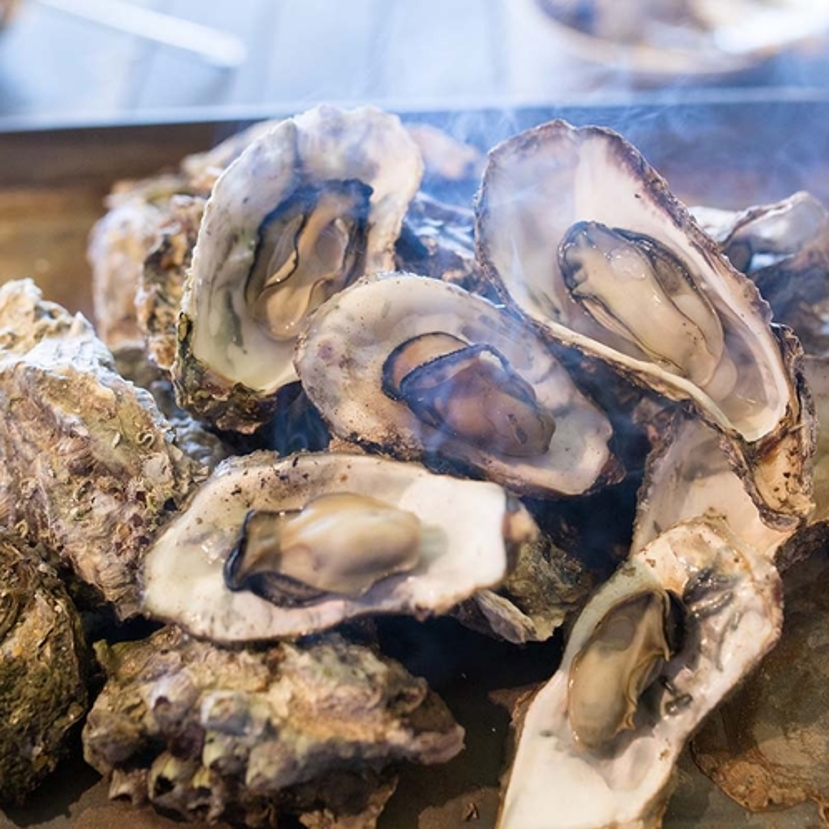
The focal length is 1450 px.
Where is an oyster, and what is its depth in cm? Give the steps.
Location: (645, 295)
Edge pixels: (501, 145), (808, 511)
Apparent span = sqrt((808 - 501)^2 + (511 - 145)^2) = 478 px
Actual span ≈ 11.3 cm
Distance = focal length * actual span / apparent span = 1450 * 11.3 / 478 = 34.3 cm
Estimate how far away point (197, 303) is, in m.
0.344
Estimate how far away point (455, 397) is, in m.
0.322
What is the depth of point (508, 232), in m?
0.354
